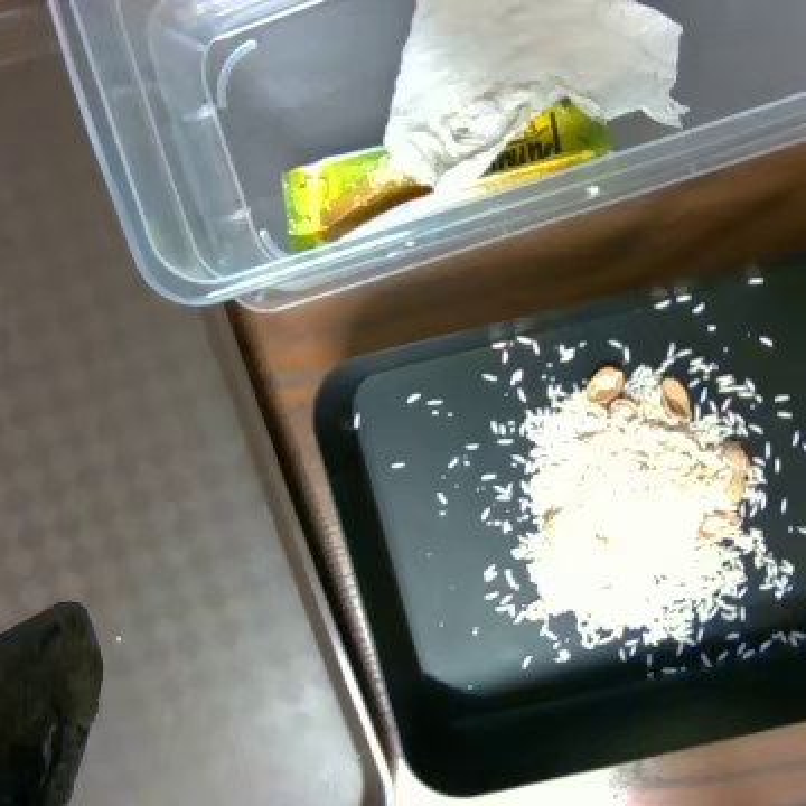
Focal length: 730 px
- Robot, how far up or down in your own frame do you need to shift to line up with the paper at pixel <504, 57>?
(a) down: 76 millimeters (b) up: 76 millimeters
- b
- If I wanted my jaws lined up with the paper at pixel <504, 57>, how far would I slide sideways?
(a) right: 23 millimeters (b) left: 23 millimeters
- a
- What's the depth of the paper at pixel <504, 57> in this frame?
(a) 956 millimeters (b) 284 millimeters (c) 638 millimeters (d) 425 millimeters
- b
